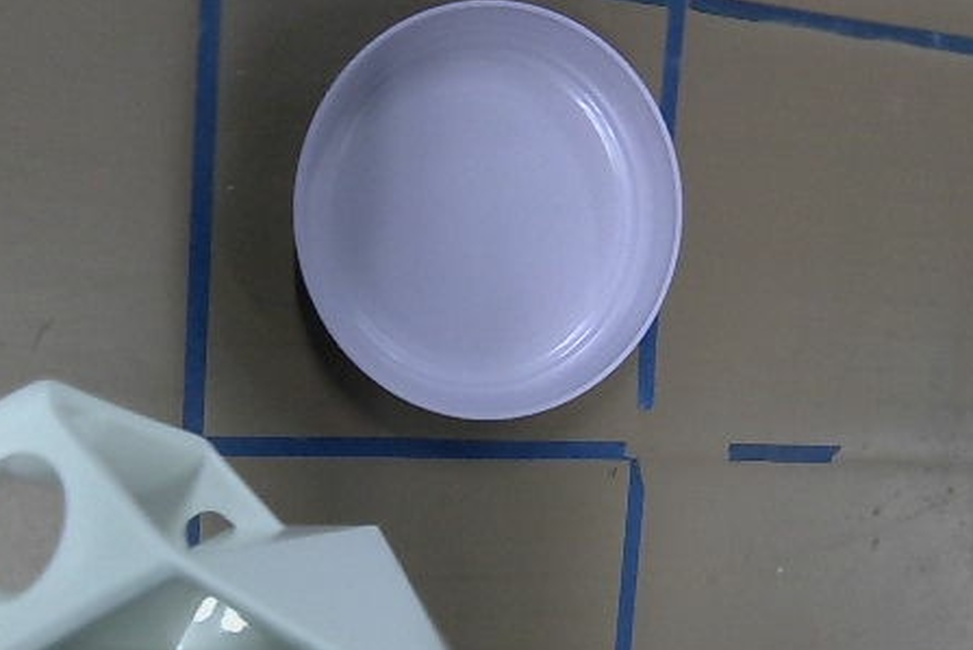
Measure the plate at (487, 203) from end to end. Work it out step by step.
Real span: about 19.9 cm
Endpoints: (487, 1), (487, 418)
Span in the image = 418 - 1 = 417 px
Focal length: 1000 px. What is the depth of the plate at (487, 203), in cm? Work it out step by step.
Depth = focal length * real span / span in the image = 1000 * 19.9 / 417 = 47.7 cm
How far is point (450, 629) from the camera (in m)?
0.529
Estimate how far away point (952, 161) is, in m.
0.579
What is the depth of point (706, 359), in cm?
55.1
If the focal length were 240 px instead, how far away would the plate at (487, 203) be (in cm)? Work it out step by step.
Depth = focal length * real span / span in the image = 240 * 19.9 / 417 = 11.5 cm
